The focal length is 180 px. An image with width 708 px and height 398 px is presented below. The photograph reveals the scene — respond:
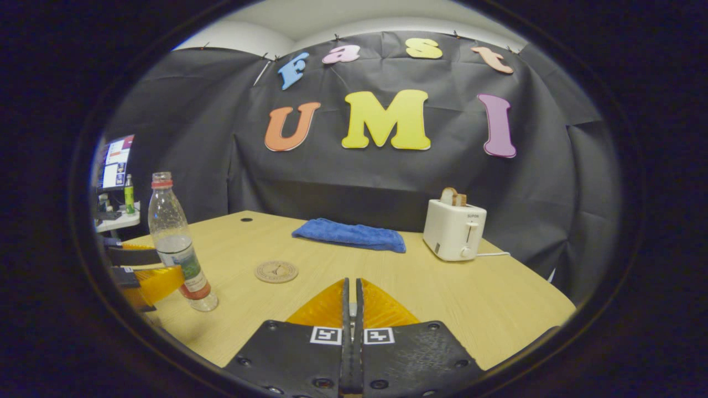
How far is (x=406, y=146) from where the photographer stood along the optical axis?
23.83 inches

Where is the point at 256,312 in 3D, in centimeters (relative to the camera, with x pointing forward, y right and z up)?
(18.4, -15.0, -18.6)

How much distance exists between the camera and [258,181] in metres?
0.799

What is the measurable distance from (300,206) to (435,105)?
745 millimetres

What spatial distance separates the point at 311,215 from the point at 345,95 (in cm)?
64.0

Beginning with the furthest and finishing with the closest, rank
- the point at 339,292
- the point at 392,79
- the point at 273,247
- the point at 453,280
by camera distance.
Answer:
1. the point at 392,79
2. the point at 273,247
3. the point at 453,280
4. the point at 339,292

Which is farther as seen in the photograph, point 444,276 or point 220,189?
point 220,189

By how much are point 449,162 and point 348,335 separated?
0.641 m

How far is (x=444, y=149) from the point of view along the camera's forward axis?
55.1cm

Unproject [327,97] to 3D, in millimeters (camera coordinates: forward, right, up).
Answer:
(694, -137, 580)

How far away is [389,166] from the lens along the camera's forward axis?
0.636m

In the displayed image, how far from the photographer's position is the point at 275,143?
0.768 m

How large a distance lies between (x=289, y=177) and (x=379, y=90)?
594 mm

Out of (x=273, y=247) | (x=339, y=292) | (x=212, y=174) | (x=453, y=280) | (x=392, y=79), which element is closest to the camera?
(x=339, y=292)

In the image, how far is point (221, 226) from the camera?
1.702 ft

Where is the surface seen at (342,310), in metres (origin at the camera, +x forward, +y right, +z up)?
(0.090, -0.008, -0.075)

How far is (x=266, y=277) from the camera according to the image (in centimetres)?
28.3

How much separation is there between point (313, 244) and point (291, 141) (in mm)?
564

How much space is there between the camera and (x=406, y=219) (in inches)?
25.43

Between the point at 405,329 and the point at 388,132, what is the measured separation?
0.688 m

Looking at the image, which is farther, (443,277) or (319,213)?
(319,213)

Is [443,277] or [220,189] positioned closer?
[443,277]

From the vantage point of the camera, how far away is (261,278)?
276 mm
